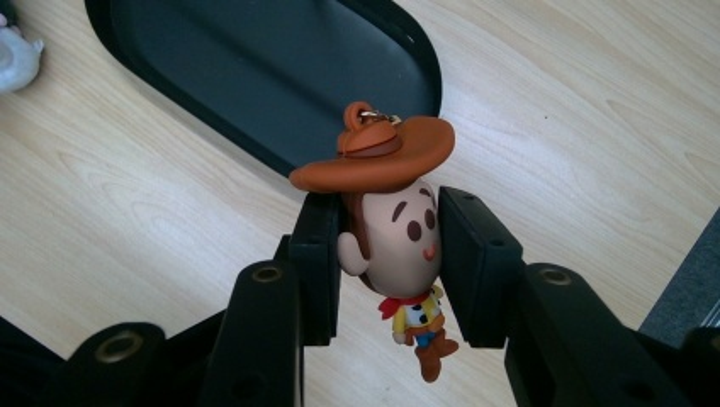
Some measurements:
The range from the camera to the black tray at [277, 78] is 0.30 metres.
